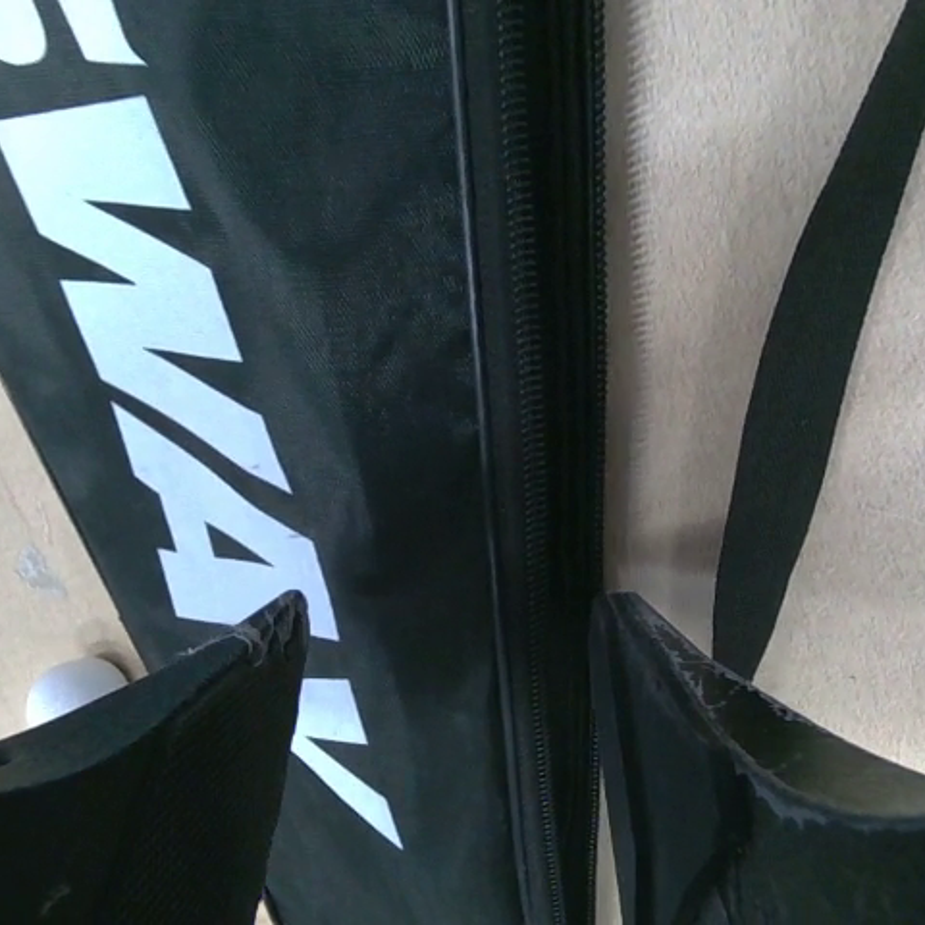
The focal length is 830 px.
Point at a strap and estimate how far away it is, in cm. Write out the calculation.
Position in the image: (818, 347)
Endpoints: (773, 315), (858, 340)
Size in the image = √((858 - 773)² + (340 - 315)²) = 89 px
Real size ≈ 1.4 cm
Depth = focal length · real size / size in the image = 830 · 1.4 / 89 = 13.1 cm
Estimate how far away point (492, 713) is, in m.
0.168
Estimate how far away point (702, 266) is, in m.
0.133
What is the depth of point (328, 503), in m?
0.167
